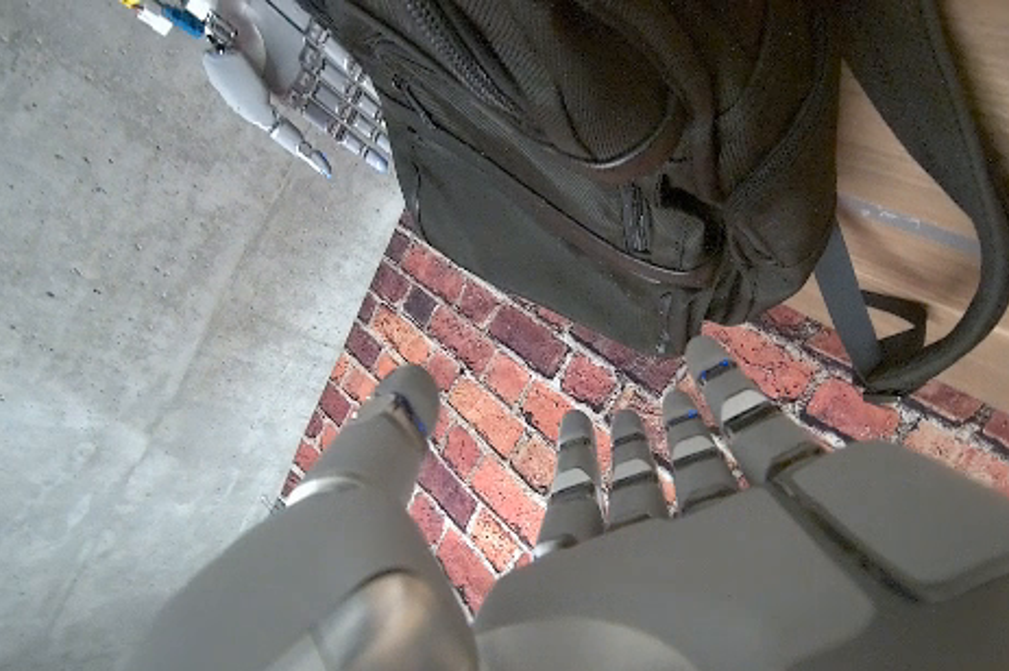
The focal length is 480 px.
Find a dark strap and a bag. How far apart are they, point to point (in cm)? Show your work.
Dark strap: at (898, 55), depth ≈ 20.9 cm
Bag: at (611, 129), depth ≈ 15.7 cm
Offset in the image plane ≈ 14.1 cm
Depth offset = 20.9 - 15.7 = 5.2 cm
Total distance = √(offset in the image plane² + depth offset²) = √(14.1² + 5.2²) = 15.0 cm
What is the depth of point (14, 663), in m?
1.030
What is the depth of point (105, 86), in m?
0.734
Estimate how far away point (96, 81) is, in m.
0.726
